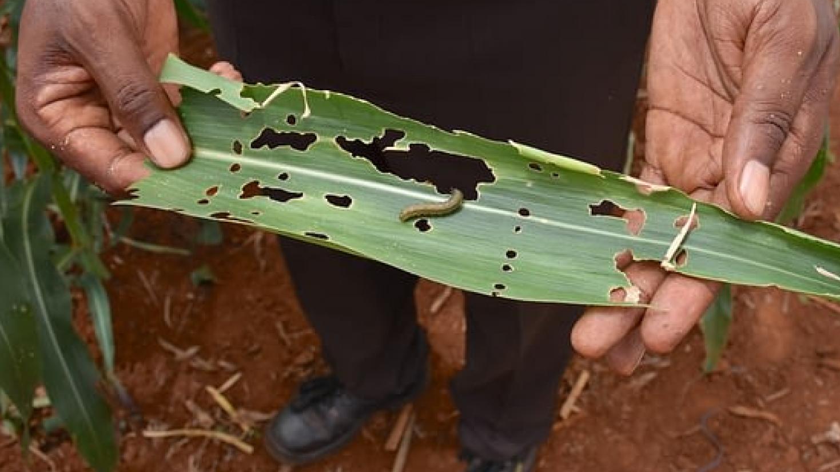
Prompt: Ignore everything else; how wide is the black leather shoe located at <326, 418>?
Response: About 90 mm, judging by the image.

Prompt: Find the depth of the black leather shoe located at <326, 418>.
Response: 1664 mm.

